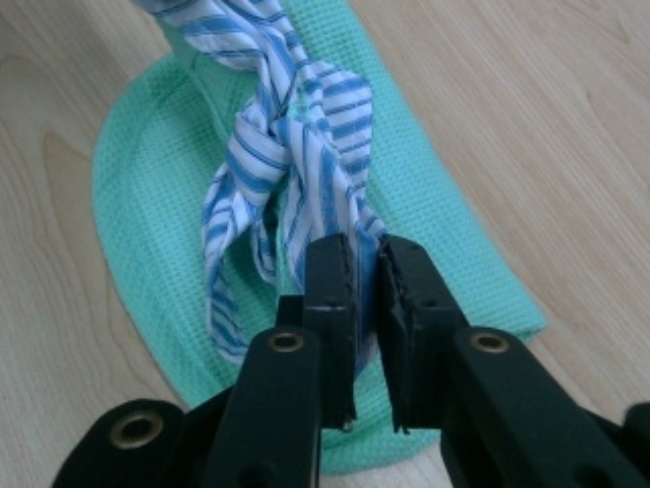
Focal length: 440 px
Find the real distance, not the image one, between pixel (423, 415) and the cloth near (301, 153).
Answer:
2.2 inches
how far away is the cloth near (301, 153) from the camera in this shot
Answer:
3.7 inches
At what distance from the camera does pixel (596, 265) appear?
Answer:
7.1 inches
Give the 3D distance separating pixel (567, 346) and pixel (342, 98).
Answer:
4.8 inches
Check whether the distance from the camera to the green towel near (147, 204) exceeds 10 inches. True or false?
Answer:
false
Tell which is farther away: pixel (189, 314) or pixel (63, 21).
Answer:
pixel (63, 21)
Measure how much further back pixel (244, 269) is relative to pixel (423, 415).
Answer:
2.7 inches
